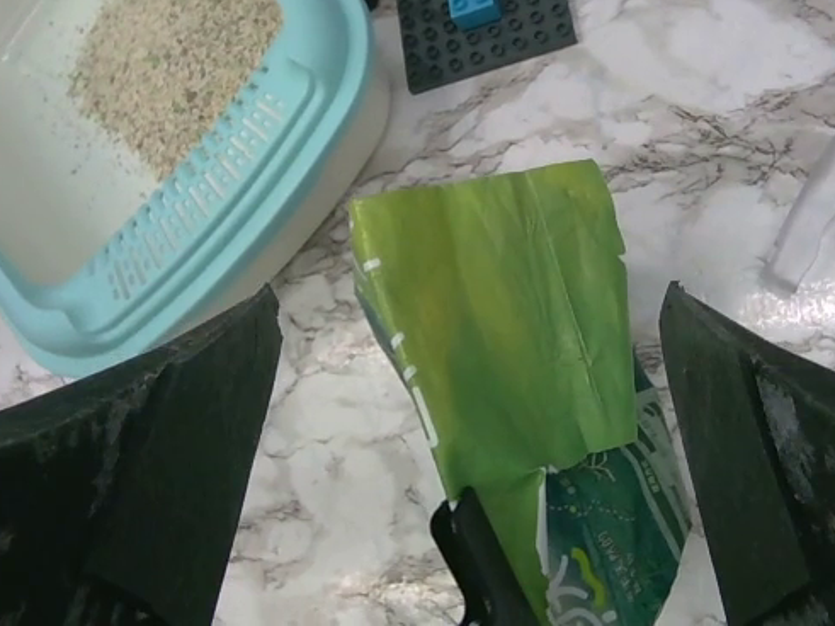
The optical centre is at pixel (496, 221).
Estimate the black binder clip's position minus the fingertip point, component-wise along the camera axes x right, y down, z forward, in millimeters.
[-5, 86, 76]
